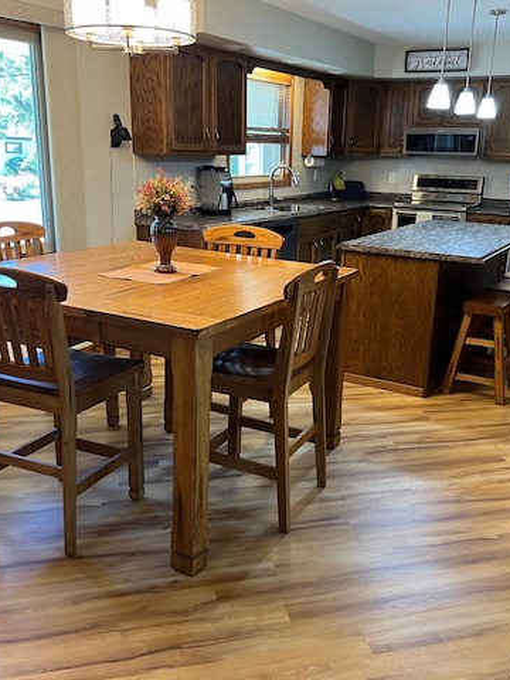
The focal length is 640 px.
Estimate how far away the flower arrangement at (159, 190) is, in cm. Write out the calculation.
Opposite edges: (135, 198), (191, 198)
Actual size ≈ 21.8 cm
Apparent size = 191 − 135 = 56 px
Distance = focal length × actual size / apparent size = 640 × 21.8 / 56 = 249.1 cm
